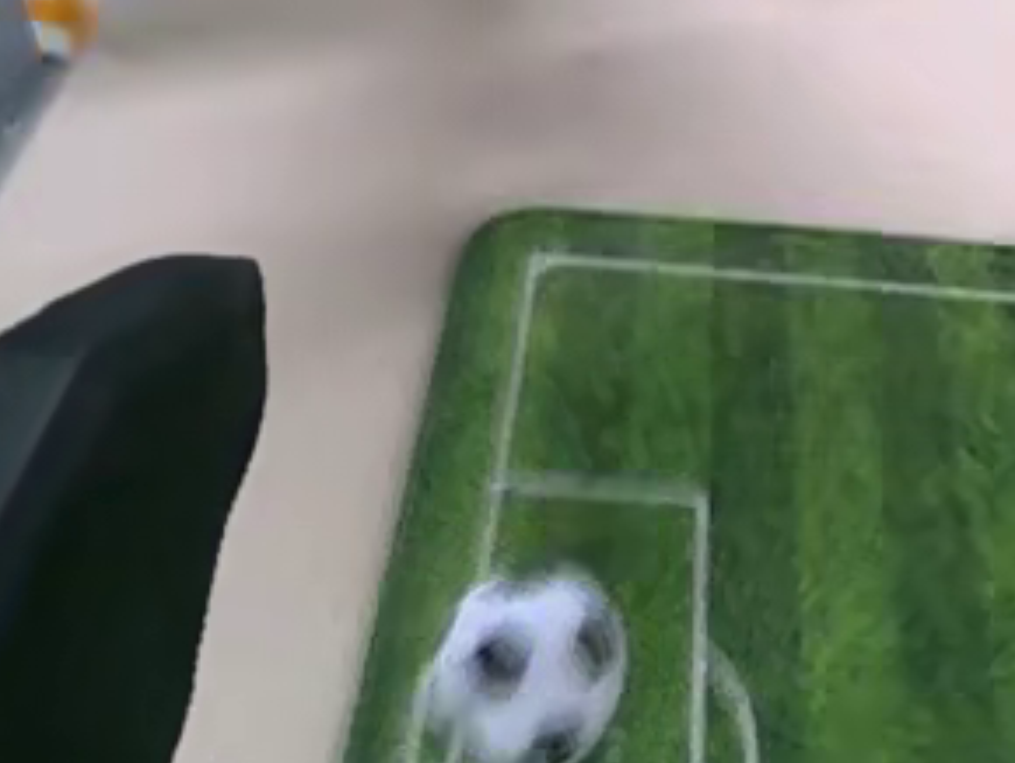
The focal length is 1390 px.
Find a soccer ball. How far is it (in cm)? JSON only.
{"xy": [530, 670], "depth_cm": 18.3}
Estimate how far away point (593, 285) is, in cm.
24.4
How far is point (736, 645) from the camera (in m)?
0.189
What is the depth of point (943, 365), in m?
0.232
